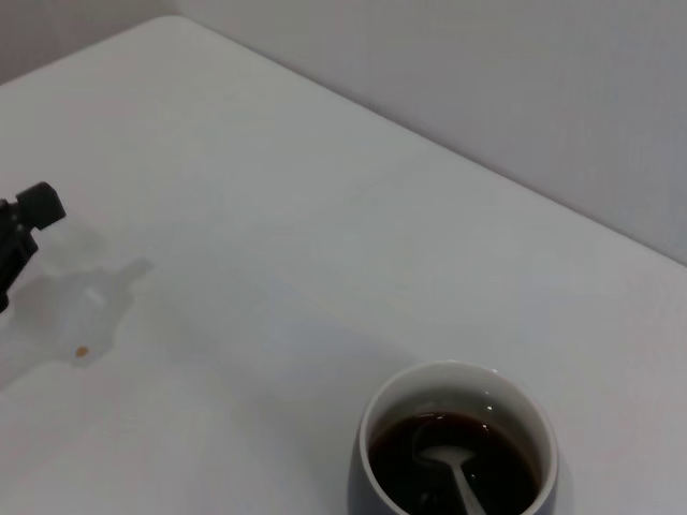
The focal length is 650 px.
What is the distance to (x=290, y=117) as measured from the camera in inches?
21.86

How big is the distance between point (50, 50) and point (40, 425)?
685mm

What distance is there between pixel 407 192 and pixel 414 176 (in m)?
0.02

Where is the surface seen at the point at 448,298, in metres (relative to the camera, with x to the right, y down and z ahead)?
(0.063, 0.026, 0.419)

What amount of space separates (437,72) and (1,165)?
345mm

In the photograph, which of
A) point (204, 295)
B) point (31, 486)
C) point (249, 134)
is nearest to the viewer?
point (31, 486)

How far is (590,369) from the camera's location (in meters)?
0.38

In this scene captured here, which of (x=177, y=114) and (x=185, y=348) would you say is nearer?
(x=185, y=348)

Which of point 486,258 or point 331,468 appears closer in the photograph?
point 331,468

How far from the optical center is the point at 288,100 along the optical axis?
0.57 m

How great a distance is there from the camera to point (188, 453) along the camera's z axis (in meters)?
0.35

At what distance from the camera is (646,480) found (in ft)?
1.11

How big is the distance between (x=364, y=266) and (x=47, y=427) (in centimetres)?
21.1

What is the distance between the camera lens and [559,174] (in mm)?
445

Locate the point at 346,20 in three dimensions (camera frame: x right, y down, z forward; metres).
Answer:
(-0.004, -0.180, 0.493)

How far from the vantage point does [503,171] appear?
479mm

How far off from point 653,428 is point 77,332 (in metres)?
0.34

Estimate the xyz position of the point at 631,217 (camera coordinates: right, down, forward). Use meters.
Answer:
(0.184, -0.027, 0.431)

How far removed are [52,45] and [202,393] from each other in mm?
692

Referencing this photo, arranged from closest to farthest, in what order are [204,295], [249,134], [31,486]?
[31,486] → [204,295] → [249,134]

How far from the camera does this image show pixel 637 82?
36.5 cm

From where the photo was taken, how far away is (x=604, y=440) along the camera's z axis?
35.4 centimetres

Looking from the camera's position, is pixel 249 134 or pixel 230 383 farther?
pixel 249 134
